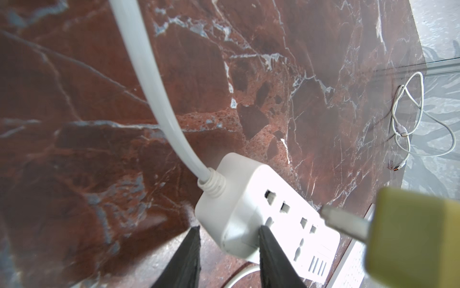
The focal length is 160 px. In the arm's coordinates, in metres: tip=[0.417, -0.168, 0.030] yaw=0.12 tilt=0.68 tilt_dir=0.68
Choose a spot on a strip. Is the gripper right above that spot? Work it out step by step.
Strip: at (261, 212)
Going straight down, the gripper lands at: (228, 234)
Offset right in the image ≈ 0.015 m
Offset up in the image ≈ 0.013 m
Image right, in the arm's axes = (cos(yaw), sin(yaw)) = (cos(0.12), sin(0.12)) = (0.993, 0.120)
Image up, in the arm's axes = (-sin(yaw), cos(yaw)) = (-0.120, 0.993)
Move = offset right × image right + offset up × image up = 0.015 × (0.993, 0.120) + 0.013 × (-0.120, 0.993) = (0.013, 0.015) m
Target = tip + move = (0.417, -0.168) + (0.013, 0.015) = (0.430, -0.153) m
Distance to move = √(0.013² + 0.015²) = 0.01985 m
Lined up (within 0.02 m)? 0.01985 < 0.02, so yes
